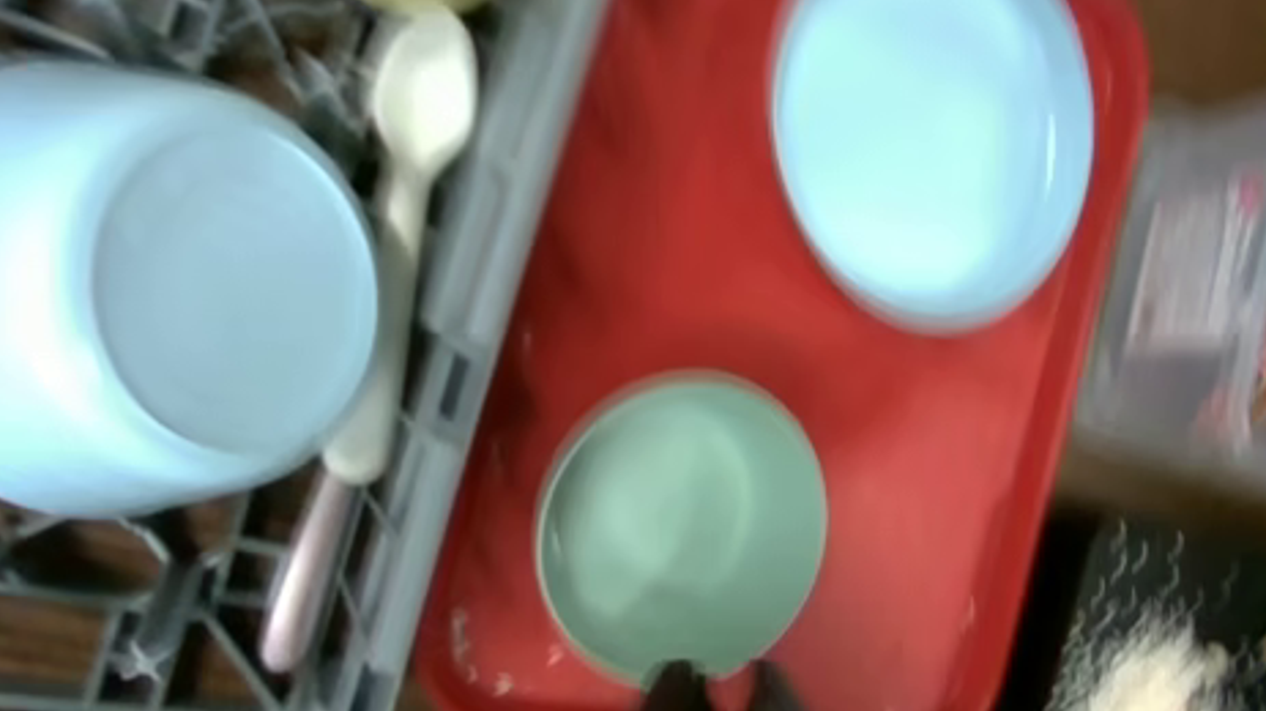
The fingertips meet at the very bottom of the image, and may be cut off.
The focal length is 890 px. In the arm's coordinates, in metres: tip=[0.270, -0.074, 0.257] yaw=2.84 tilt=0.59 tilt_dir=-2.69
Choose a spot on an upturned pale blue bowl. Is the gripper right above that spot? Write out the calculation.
Upturned pale blue bowl: pixel (113, 280)
Going straight down, the gripper lands at: (460, 471)
Offset right in the picture ~ -0.076 m
Offset up in the picture ~ 0.050 m
Picture right, in the arm's axes = (cos(yaw), sin(yaw)) = (cos(2.84), sin(2.84)) = (-0.955, 0.297)
Picture up, in the arm's axes = (-sin(yaw), cos(yaw)) = (-0.297, -0.955)
Move = offset right * picture right + offset up * picture up = -0.076 * (-0.955, 0.297) + 0.050 * (-0.297, -0.955) = (0.058, -0.070) m
Target = tip + move = (0.270, -0.074) + (0.058, -0.070) = (0.328, -0.144) m
Length of the move = sqrt(0.058**2 + (-0.070)**2) = 0.091 m
Lined up (within 0.02 m)? 0.091 >= 0.02, so no
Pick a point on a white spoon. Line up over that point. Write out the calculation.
White spoon: pixel (422, 99)
Going straight down, the gripper lands at: (460, 471)
Offset right in the picture ~ -0.002 m
Offset up in the picture ~ 0.115 m
Picture right, in the arm's axes = (cos(yaw), sin(yaw)) = (cos(2.84), sin(2.84)) = (-0.955, 0.297)
Picture up, in the arm's axes = (-sin(yaw), cos(yaw)) = (-0.297, -0.955)
Move = offset right * picture right + offset up * picture up = -0.002 * (-0.955, 0.297) + 0.115 * (-0.297, -0.955) = (-0.032, -0.110) m
Target = tip + move = (0.270, -0.074) + (-0.032, -0.110) = (0.238, -0.184) m
Length of the move = sqrt((-0.032)**2 + (-0.110)**2) = 0.115 m
Already lined up (within 0.02 m)? 0.115 >= 0.02, so no
